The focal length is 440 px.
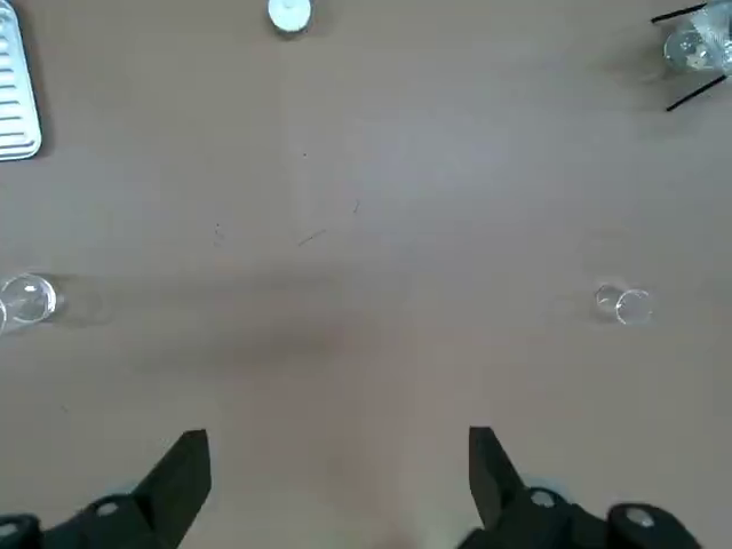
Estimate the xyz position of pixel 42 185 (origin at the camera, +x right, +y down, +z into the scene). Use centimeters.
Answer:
(-44.7, -12.5, 60.4)

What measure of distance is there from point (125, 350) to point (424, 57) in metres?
0.590

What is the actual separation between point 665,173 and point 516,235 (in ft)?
0.732

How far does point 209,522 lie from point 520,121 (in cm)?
75.6

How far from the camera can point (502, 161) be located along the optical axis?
0.608 meters

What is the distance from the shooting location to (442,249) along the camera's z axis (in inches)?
24.67

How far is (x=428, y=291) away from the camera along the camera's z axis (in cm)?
63.6

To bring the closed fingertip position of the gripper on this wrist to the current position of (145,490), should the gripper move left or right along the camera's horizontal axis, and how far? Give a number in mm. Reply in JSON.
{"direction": "left", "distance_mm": 46}

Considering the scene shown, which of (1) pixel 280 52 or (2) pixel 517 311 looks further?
(2) pixel 517 311

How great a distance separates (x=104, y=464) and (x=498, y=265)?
0.664 meters

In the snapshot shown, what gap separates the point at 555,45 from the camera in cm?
58.5

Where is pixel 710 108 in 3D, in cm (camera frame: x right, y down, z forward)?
(46.9, -23.0, 60.0)

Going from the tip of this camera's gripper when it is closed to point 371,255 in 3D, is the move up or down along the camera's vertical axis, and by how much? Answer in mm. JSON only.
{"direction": "up", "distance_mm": 84}

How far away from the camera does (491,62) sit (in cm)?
58.7

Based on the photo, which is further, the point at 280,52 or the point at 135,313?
the point at 135,313

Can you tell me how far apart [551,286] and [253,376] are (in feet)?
1.492

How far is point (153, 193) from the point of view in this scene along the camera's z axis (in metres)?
0.609

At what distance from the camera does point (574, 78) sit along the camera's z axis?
1.942ft

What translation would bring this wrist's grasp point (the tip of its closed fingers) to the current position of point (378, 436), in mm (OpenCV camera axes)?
(25, 188, 515)

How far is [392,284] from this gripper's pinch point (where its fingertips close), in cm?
48.2

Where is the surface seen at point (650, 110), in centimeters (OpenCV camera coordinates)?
(38.6, -22.7, 60.0)

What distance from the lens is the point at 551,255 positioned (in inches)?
24.81

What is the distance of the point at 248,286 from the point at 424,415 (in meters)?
0.324

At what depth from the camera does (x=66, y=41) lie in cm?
57.5

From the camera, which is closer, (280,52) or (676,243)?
(280,52)
